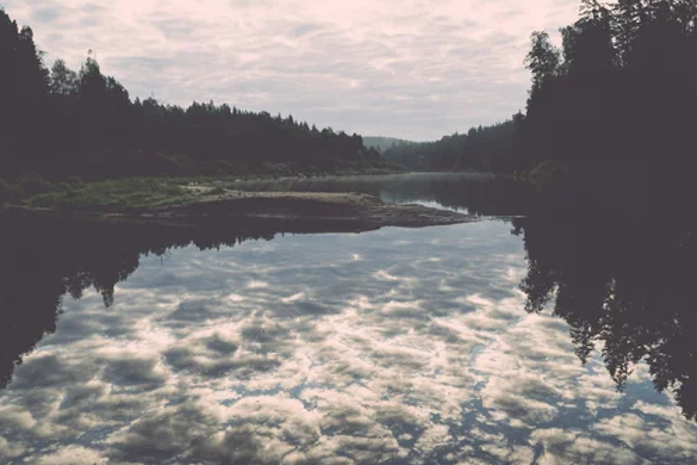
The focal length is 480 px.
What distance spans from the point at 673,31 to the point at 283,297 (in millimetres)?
50468

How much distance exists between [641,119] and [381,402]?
4933 centimetres

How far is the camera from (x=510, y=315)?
13.0 meters

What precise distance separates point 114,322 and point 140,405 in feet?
17.8

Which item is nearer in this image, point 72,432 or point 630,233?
point 72,432

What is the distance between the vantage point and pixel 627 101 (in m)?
49.0

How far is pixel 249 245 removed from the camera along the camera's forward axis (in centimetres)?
2497

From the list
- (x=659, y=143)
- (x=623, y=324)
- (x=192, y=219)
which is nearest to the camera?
(x=623, y=324)

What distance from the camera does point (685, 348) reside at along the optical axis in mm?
10291

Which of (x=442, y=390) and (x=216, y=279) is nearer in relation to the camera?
(x=442, y=390)

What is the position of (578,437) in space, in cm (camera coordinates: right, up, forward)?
(336, -299, 687)

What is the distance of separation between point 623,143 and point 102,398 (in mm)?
55276

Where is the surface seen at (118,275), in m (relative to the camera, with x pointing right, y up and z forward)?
(-8.60, -1.61, 18.46)

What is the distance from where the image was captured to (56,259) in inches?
825

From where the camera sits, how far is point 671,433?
6979 mm

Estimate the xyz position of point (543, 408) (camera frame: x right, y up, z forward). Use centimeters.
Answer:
(323, -291, 783)

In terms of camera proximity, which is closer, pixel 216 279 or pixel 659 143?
pixel 216 279

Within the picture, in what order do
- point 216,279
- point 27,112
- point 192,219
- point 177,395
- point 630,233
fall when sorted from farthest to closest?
1. point 27,112
2. point 192,219
3. point 630,233
4. point 216,279
5. point 177,395

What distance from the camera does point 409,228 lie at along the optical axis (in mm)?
30962

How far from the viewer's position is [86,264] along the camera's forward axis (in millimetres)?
20068

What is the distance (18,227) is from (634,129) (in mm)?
53317

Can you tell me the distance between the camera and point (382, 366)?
9.71 metres

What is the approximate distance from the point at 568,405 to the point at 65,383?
29.9 feet
